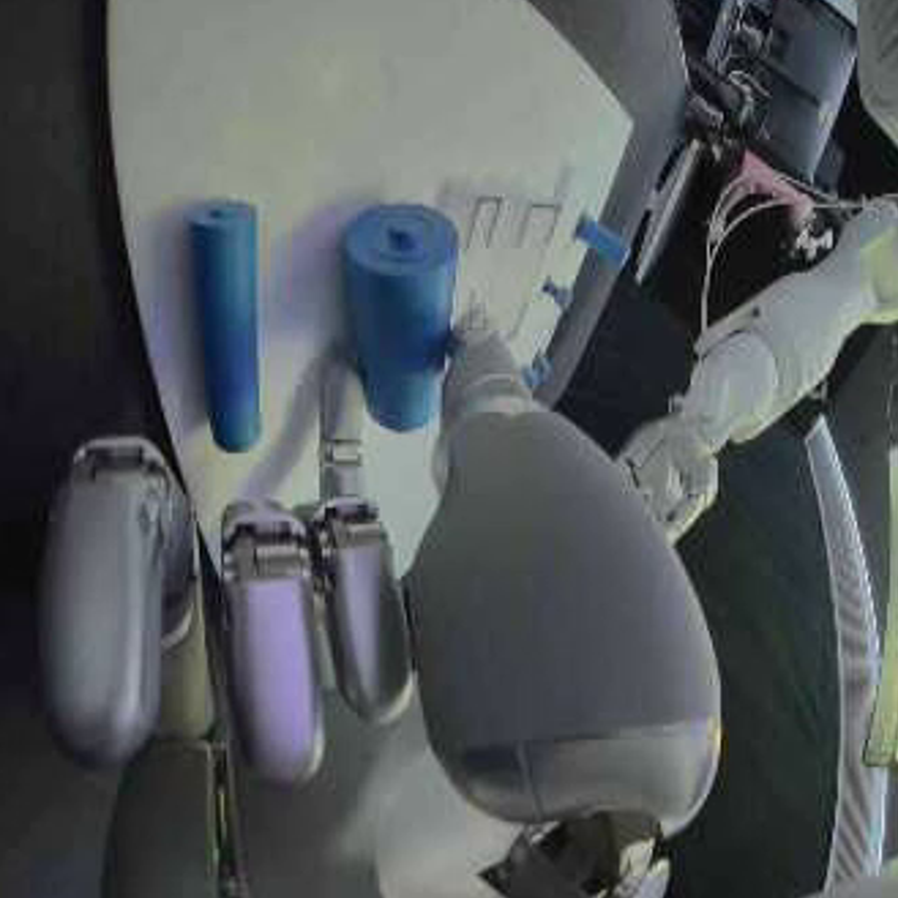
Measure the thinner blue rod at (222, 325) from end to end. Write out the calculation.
True span ≈ 5.0 cm
Edges: (222, 203), (222, 449)
Span in pixels = 449 − 203 = 246 px
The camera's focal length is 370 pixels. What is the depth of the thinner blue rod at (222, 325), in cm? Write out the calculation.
Distance = focal length × true span ÷ span in pixels = 370 × 5.0 ÷ 246 = 7.5 cm
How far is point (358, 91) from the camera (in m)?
0.077
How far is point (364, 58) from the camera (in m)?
0.072
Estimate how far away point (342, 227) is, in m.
0.100
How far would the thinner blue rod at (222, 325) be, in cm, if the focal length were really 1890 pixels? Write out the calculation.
Distance = focal length × true span ÷ span in pixels = 1890 × 5.0 ÷ 246 = 38.4 cm
